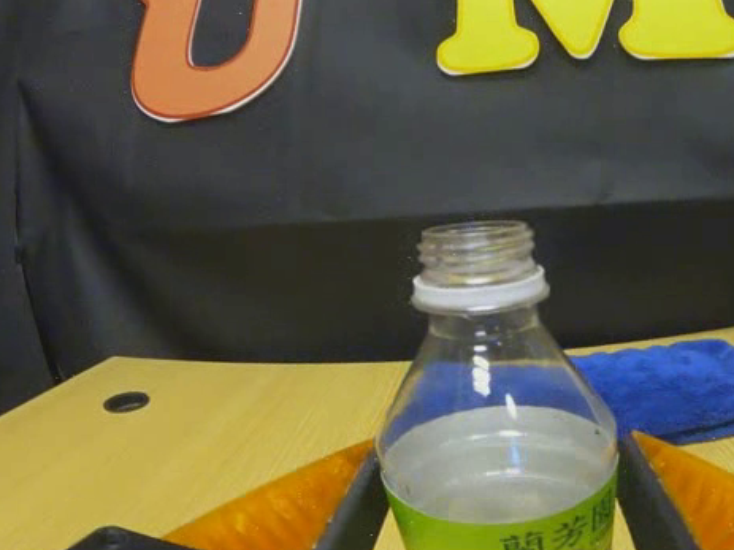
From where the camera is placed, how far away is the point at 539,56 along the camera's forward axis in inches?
16.52

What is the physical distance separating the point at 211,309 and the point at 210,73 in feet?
1.03

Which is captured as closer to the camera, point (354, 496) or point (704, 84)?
point (354, 496)

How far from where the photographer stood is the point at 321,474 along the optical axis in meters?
0.13

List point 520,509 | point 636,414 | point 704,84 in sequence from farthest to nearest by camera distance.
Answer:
point 704,84 → point 636,414 → point 520,509

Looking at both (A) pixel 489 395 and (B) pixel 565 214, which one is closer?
(A) pixel 489 395

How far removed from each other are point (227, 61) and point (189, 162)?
141 mm

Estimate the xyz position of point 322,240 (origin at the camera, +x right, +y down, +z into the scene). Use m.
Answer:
(-0.047, -0.040, 0.520)

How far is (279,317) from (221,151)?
0.22m

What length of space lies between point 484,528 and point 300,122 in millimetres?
492

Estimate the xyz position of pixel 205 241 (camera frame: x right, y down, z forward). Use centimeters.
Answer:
(-19.0, -4.0, 56.8)

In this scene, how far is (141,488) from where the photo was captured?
30.5cm

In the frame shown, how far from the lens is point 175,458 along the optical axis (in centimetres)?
35.1

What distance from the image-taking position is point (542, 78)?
0.42 m

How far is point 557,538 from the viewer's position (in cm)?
8.9

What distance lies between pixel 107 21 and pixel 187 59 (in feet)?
0.68

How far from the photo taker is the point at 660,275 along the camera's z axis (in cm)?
42.9

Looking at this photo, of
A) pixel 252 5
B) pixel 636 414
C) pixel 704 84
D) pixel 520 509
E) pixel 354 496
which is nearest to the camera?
pixel 520 509

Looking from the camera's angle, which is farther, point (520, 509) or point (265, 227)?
point (265, 227)

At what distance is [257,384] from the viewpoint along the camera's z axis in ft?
1.64

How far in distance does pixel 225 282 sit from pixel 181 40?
0.35 meters

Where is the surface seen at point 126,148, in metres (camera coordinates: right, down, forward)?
(-0.324, -0.174, 0.592)

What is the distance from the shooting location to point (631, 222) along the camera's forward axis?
1.378ft
